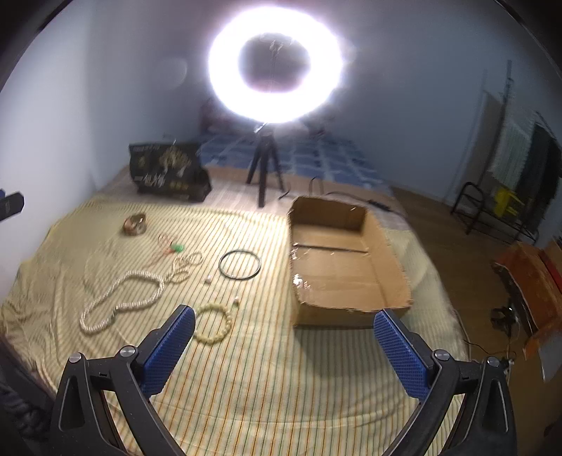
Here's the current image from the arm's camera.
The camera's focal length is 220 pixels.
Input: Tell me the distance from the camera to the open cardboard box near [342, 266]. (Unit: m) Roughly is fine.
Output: 0.38 m
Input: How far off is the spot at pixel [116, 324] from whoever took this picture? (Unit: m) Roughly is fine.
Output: 0.23 m
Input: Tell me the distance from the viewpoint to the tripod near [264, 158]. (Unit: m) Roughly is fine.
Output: 0.49 m
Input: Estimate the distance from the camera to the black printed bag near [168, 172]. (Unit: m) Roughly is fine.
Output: 0.46 m
